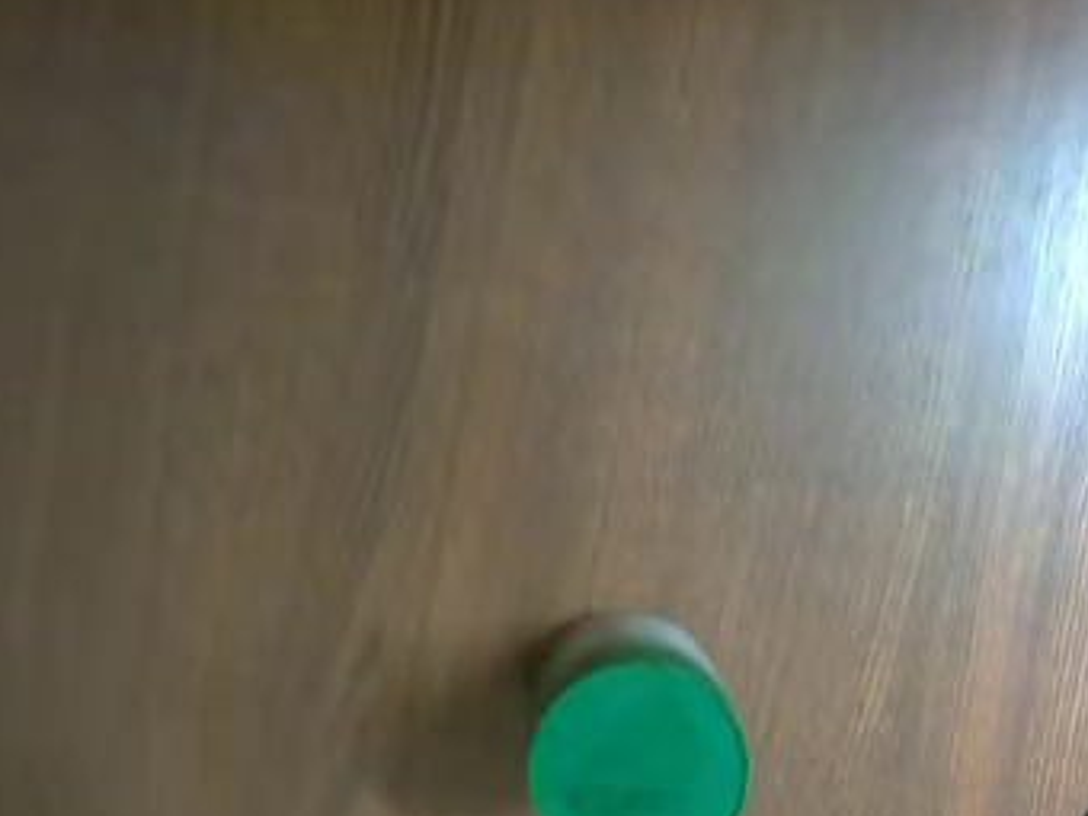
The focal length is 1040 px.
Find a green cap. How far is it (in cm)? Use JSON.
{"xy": [638, 763], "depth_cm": 30.8}
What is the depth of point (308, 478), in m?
0.389
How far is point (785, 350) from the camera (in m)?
0.378
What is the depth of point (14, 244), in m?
0.388
